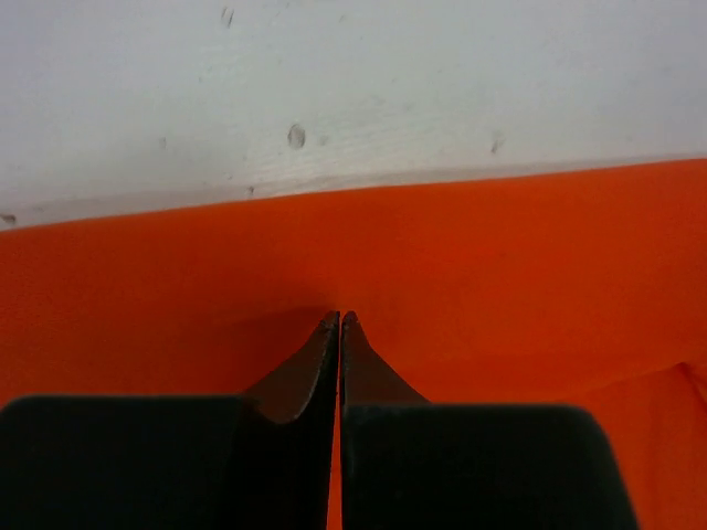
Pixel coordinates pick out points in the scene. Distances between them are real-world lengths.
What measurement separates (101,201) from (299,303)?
0.075 m

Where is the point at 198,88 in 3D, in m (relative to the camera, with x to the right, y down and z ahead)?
(-0.055, -0.061, 0.145)

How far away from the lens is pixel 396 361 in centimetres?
17.6

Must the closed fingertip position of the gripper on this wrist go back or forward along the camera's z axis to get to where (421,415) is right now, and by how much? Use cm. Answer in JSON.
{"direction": "back", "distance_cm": 11.5}

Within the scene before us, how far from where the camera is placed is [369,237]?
0.550ft

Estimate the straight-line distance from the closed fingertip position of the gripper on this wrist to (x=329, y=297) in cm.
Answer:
2.2

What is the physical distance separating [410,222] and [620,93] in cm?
12.8

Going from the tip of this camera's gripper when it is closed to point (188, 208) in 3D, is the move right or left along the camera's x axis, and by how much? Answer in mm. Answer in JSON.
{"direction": "left", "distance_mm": 51}

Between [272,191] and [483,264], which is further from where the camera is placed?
[483,264]

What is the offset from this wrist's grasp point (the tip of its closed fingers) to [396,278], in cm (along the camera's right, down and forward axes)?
(2.2, -2.0, 2.5)

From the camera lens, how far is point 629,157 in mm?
212

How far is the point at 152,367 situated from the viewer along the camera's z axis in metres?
0.151

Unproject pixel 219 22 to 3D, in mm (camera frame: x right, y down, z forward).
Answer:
(-48, -83, 144)

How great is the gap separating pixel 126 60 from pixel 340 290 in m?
0.106

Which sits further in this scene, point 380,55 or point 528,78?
point 528,78

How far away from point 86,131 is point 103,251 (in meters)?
0.038

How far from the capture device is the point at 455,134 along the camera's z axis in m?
0.179

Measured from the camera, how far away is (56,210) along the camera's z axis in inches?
5.38

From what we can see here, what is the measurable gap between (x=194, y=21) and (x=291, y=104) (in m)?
0.040

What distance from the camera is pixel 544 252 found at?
198mm

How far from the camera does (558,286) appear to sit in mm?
202

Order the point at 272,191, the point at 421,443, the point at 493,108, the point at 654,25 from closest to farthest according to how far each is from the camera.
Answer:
the point at 421,443
the point at 272,191
the point at 493,108
the point at 654,25

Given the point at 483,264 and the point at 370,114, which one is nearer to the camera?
the point at 370,114

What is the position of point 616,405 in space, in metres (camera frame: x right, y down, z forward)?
(0.143, 0.076, 0.237)

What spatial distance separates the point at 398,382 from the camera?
0.291 ft

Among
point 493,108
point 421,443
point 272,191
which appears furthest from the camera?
point 493,108
